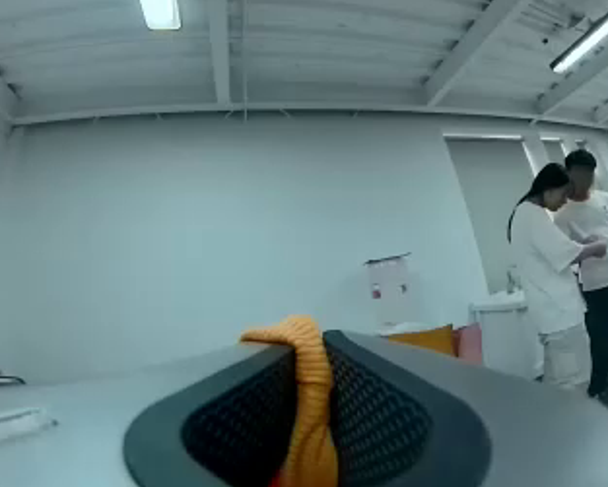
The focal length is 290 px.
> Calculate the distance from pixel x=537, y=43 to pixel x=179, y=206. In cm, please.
343.1
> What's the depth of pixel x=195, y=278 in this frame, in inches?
80.7
